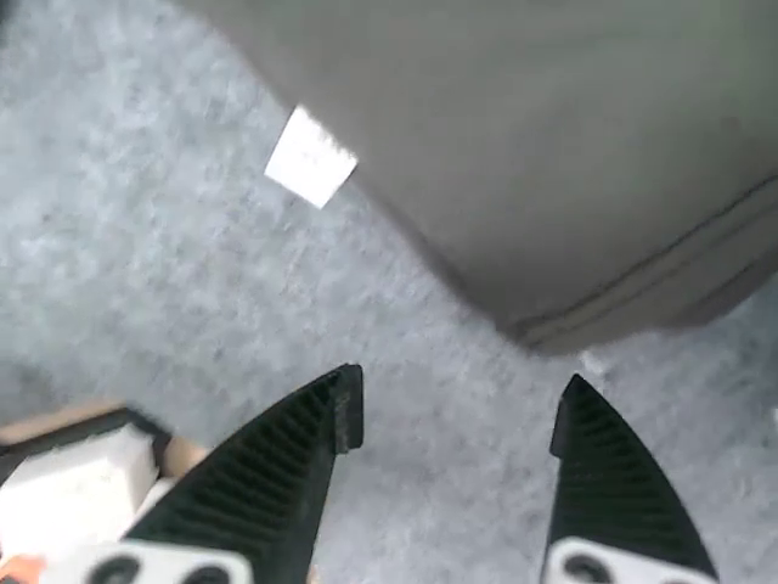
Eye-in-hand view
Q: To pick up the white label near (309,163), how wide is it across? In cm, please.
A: It's about 1.9 centimeters across.
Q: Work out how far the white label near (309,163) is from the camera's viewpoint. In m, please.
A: It's about 0.139 meters away.
